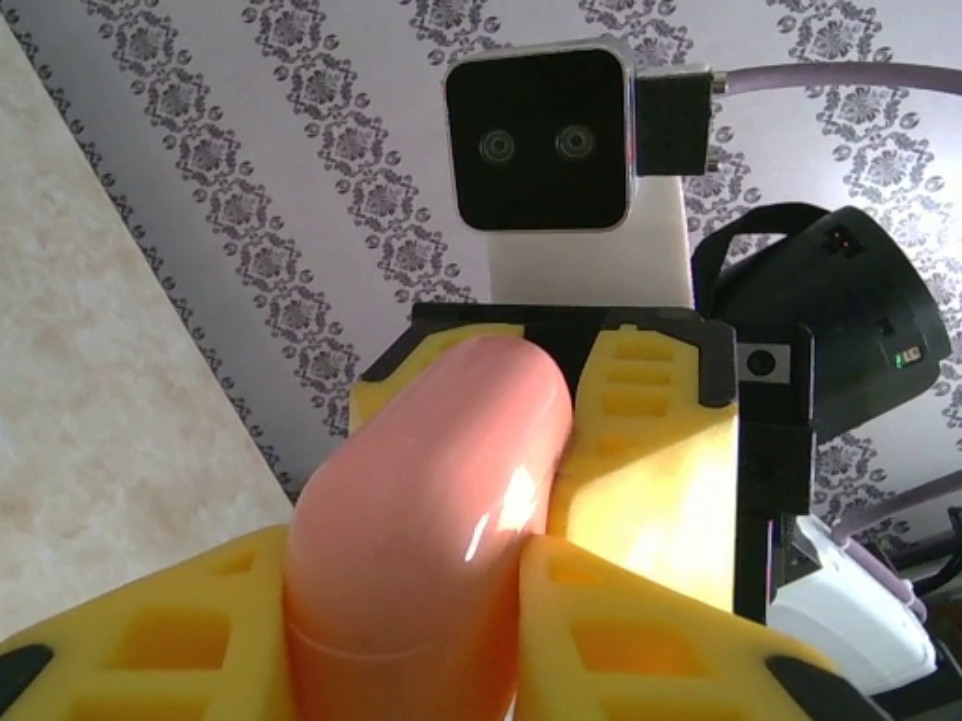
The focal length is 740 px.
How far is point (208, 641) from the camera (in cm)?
7.0
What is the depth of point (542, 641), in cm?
6.6
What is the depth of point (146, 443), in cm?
55.7
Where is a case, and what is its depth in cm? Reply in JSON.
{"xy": [424, 542], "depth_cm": 7.3}
